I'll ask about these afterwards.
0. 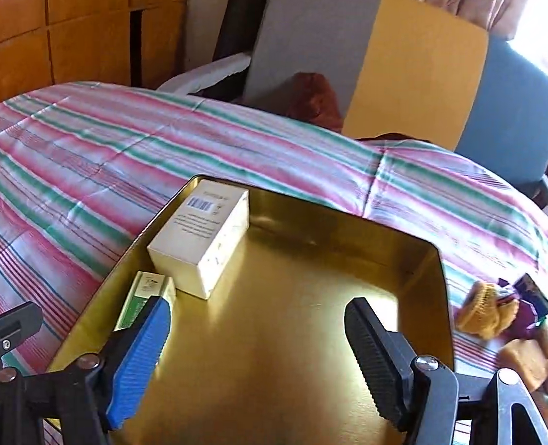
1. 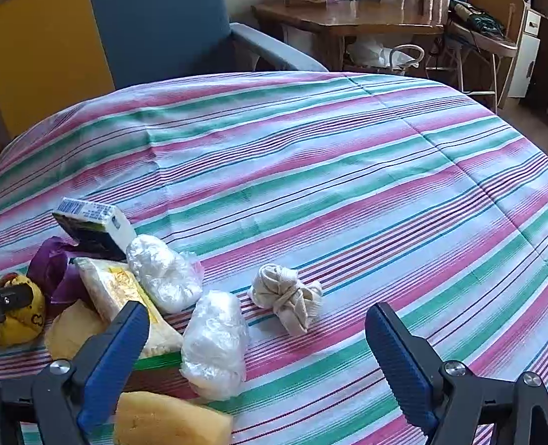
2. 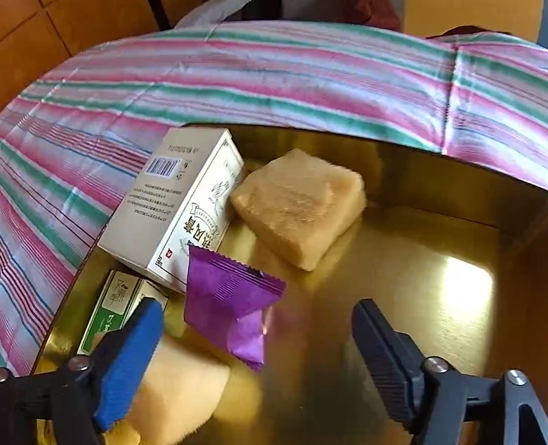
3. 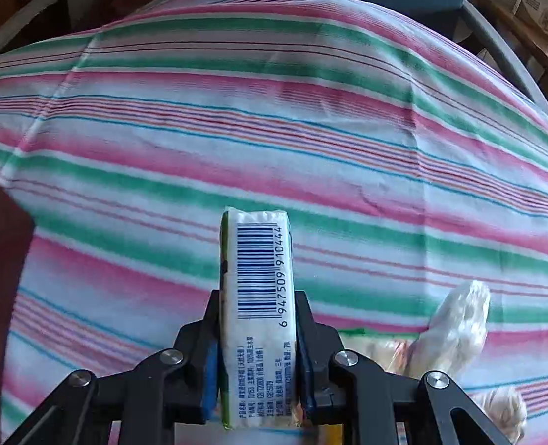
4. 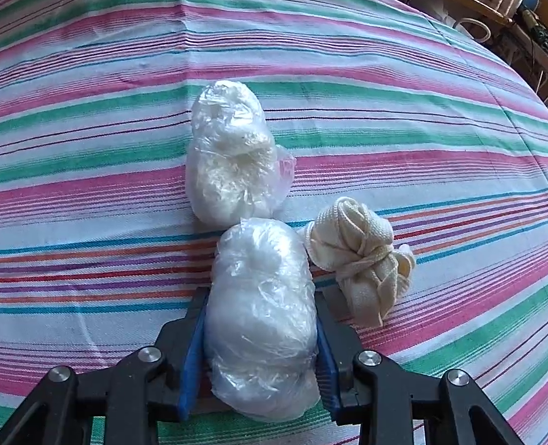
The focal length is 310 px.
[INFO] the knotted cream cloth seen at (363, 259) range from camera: 0.119 meters
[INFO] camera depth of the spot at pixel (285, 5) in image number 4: 0.251 meters
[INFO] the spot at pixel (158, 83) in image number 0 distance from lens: 1.218 meters
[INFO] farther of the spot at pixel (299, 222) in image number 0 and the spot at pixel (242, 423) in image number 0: The spot at pixel (299, 222) in image number 0
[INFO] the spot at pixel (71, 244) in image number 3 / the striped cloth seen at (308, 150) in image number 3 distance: 0.180 meters
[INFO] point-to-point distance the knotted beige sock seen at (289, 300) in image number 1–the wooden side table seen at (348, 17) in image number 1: 0.917 meters
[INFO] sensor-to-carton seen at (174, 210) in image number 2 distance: 0.160 meters
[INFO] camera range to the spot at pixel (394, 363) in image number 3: 0.134 meters
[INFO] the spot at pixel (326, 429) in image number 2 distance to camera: 0.138 meters
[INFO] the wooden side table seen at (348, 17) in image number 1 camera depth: 0.766 meters
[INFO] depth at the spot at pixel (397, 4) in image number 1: 1.039 meters
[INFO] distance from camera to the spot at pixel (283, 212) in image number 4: 0.147 meters
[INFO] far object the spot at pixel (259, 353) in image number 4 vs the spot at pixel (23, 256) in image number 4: The spot at pixel (23, 256) in image number 4
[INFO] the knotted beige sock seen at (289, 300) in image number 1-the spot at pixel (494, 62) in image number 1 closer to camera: The knotted beige sock seen at (289, 300) in image number 1
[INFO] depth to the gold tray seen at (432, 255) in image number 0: 0.292 meters
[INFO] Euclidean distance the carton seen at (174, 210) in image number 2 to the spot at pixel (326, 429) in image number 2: 0.149 meters
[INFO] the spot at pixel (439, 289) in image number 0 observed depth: 0.258 meters
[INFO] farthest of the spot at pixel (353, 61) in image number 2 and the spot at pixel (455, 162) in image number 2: The spot at pixel (353, 61) in image number 2
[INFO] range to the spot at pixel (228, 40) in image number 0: 1.009 meters
